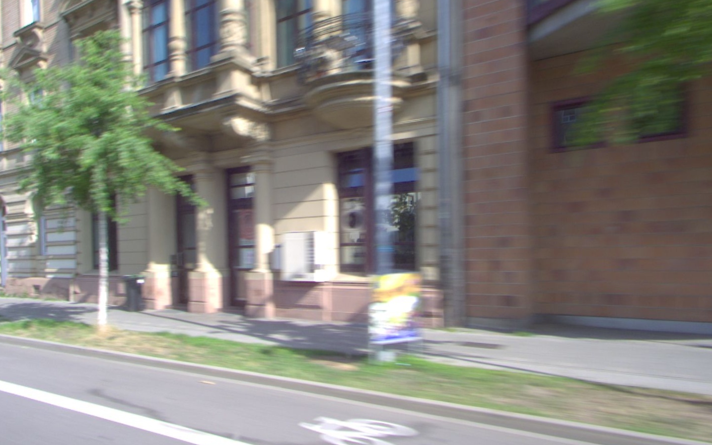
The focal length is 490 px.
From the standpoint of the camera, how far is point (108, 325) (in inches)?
371

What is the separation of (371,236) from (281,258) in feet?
6.85

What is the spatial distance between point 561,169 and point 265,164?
6.00 metres

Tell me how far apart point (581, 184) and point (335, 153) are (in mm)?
4778

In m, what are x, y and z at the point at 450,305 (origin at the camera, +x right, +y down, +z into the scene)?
(1.71, 1.46, 9.08)

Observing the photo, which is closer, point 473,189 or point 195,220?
point 473,189

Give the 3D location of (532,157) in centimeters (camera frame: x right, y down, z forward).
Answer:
(322, -113, 949)

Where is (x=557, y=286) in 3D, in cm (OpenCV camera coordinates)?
(371, 116, 939)

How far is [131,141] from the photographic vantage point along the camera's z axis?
808 cm

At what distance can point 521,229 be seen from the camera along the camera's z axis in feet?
28.8

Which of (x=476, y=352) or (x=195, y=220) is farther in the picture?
(x=195, y=220)

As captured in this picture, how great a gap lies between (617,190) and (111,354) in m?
9.03

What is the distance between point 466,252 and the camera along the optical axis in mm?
9182

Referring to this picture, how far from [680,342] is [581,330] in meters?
1.41

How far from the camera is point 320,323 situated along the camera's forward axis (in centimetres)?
1001

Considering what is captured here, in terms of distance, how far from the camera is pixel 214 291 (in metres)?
11.7

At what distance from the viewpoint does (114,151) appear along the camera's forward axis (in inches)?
331

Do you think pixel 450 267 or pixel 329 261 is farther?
pixel 329 261

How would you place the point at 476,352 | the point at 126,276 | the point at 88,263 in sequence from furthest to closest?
the point at 88,263 → the point at 126,276 → the point at 476,352

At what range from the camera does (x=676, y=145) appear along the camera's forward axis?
8683 millimetres

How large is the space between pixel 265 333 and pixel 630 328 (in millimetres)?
6401

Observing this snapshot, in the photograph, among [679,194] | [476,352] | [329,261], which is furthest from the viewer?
[329,261]

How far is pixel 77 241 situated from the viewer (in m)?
15.0
